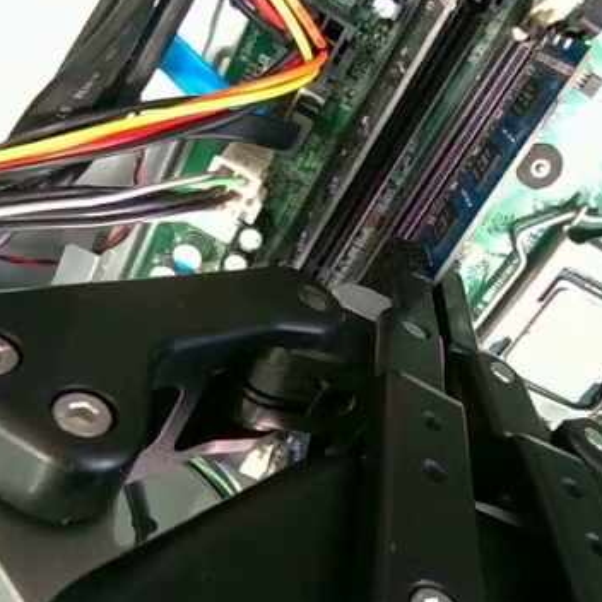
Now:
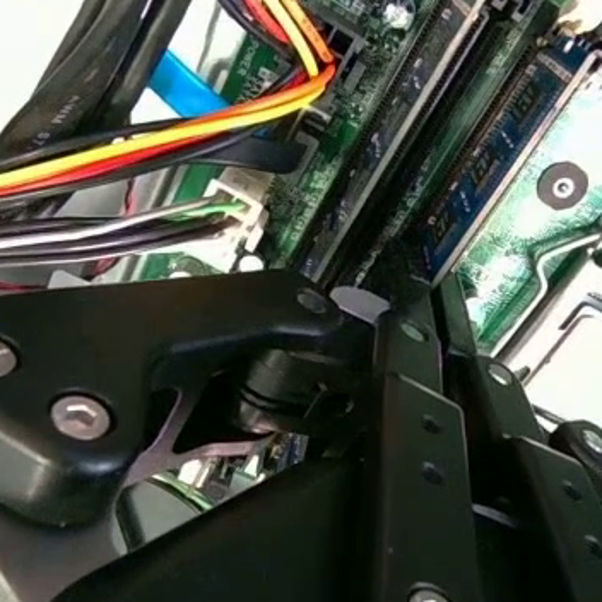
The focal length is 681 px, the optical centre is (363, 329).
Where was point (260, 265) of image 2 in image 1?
[259, 240]
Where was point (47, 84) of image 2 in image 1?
[70, 63]
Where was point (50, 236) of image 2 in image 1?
[69, 203]
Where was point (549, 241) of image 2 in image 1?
[528, 219]
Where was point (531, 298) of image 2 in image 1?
[511, 272]
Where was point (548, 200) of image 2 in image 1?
[526, 180]
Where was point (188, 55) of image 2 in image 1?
[195, 41]
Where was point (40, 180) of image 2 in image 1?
[61, 150]
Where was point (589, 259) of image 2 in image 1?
[565, 235]
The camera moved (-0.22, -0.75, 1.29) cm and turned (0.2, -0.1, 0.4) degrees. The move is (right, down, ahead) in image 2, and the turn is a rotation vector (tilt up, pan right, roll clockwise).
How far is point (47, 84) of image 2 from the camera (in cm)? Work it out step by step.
Same point in image 1: (70, 63)
Lens distortion: small
With the camera's turn undone = (70, 63) rotated by (-0.2, 0.1, -0.4) degrees = (70, 68)
Parallax in x = 70 − 47 = 23 px
Pixels from centre = 70 − 363 = -293 px
Depth = (focal length × move right − pixels from centre × move ahead) / parallax = (681 × (-0.22) − (-293) × 1.29) / 23 = (-149.82 − (-377.97)) / 23 = 228.15 / 23 = 9.9 cm
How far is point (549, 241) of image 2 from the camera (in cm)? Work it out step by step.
Same point in image 1: (528, 219)
Lens distortion: small
With the camera's turn undone = (528, 219) rotated by (-0.2, 0.1, -0.4) degrees = (528, 220)
Parallax in x = 528 − 549 = -21 px
Pixels from centre = 528 − 363 = 165 px
Depth = (focal length × move right − pixels from centre × move ahead) / parallax = (681 × (-0.22) − 165 × 1.29) / (-21) = (-149.82 − 212.85) / (-21) = -362.67 / (-21) = 17.3 cm
